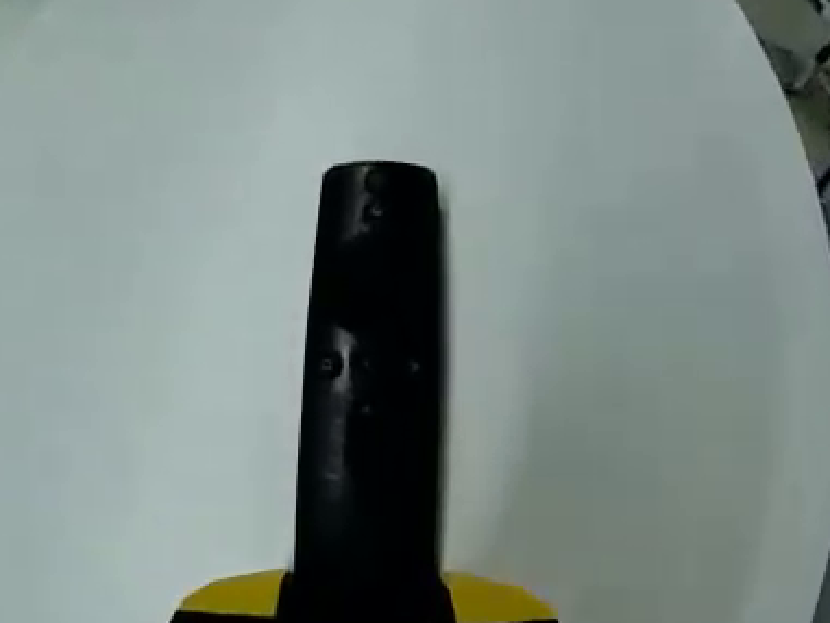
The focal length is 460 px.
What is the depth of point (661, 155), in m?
0.155
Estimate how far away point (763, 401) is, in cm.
12.8
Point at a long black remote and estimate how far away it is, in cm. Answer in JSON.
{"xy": [364, 578], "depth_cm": 10.6}
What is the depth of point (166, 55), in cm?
18.3
